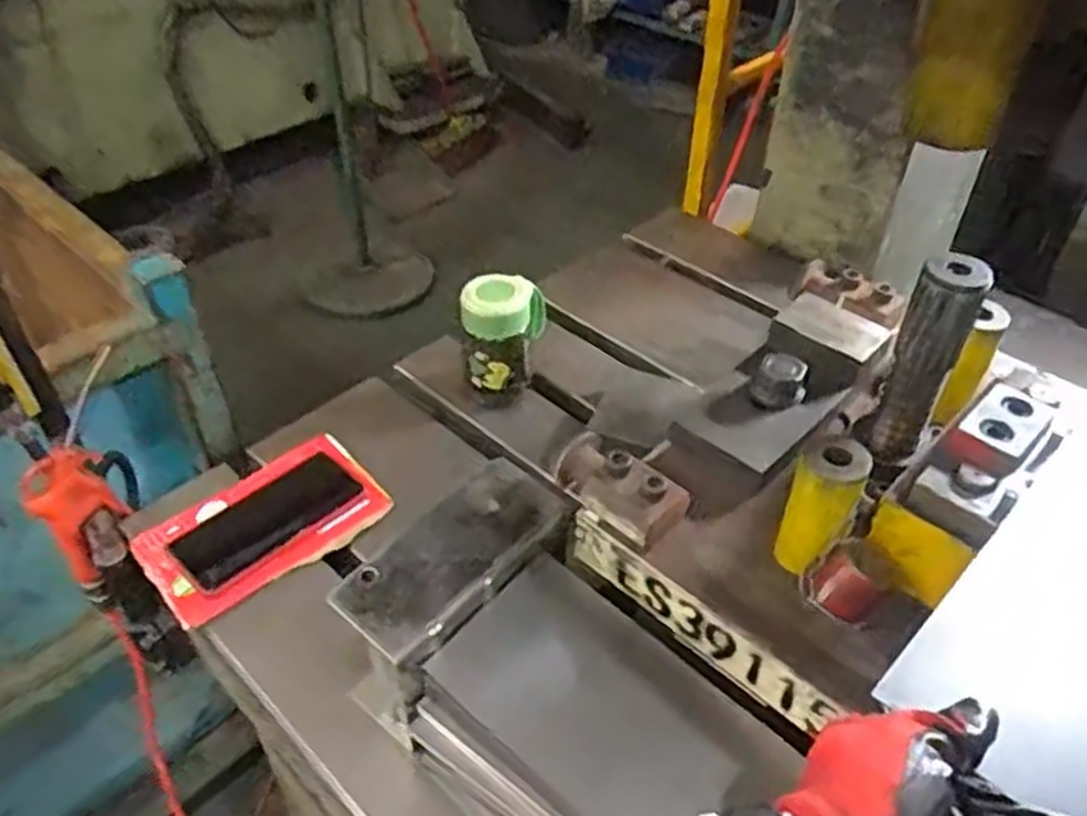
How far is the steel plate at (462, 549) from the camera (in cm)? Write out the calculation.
Endpoints: (365, 639), (534, 480)
Actual size ≈ 15.8 cm
Apparent size = sqrt((534 - 365)^2 + (639 - 480)^2) = 232 px
Focal length ≈ 850 px
Distance = focal length * actual size / apparent size = 850 * 15.8 / 232 = 57.9 cm
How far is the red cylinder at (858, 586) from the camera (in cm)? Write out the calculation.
Endpoints: (878, 550), (825, 613)
Actual size ≈ 5.1 cm
Apparent size = sqrt((878 - 825)^2 + (613 - 550)^2) = 82 px
Distance = focal length * actual size / apparent size = 850 * 5.1 / 82 = 52.9 cm
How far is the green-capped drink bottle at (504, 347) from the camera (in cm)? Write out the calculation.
Endpoints: (501, 273), (501, 407)
Actual size ≈ 13.2 cm
Apparent size = 407 - 273 = 134 px
Distance = focal length * actual size / apparent size = 850 * 13.2 / 134 = 83.7 cm
